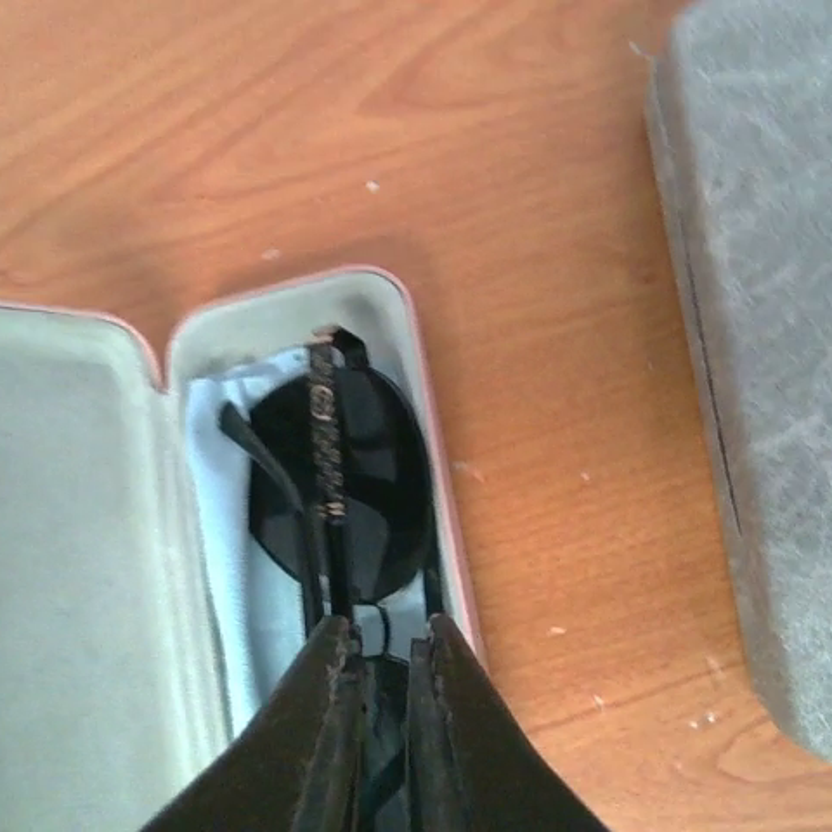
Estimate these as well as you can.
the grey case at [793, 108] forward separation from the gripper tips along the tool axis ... 8.4 cm
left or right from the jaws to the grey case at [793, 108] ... Right
